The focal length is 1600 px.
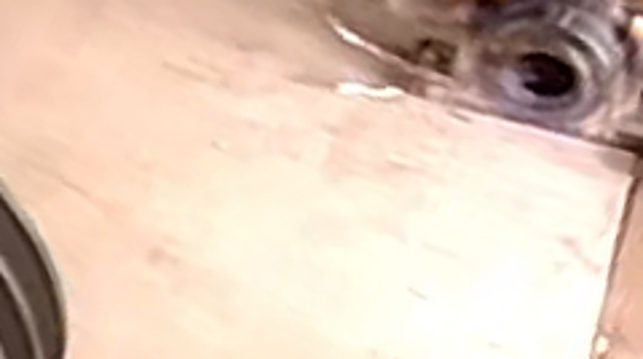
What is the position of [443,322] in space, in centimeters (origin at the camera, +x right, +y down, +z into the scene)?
(9.4, 11.1, 123.8)

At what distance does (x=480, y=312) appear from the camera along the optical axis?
1251 millimetres

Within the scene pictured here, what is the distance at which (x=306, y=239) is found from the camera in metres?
1.304

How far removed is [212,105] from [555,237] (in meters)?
0.318

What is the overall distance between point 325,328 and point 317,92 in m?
0.278

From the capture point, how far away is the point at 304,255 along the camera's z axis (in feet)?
4.238

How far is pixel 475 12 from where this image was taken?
4.544 ft

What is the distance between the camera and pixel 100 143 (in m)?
1.342

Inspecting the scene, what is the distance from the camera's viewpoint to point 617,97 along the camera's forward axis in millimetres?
1391

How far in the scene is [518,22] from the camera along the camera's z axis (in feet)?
4.445

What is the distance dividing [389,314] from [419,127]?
234 mm

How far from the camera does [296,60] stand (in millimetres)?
1471

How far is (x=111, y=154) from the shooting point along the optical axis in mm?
1335

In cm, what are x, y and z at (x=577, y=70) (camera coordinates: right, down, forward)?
(21.7, -9.2, 137.7)

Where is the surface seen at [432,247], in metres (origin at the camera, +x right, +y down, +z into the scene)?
(0.090, 0.056, 1.306)
